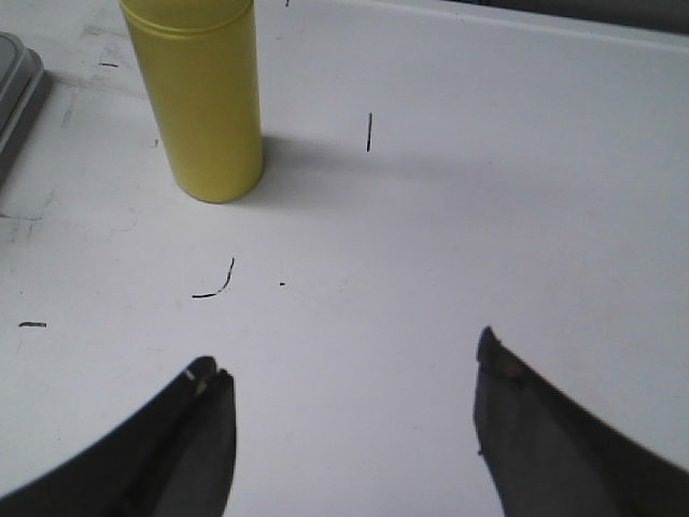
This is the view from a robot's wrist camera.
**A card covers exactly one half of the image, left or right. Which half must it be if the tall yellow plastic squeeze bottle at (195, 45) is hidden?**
left

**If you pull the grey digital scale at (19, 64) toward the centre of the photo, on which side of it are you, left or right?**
right

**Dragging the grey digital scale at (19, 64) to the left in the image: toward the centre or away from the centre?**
away from the centre

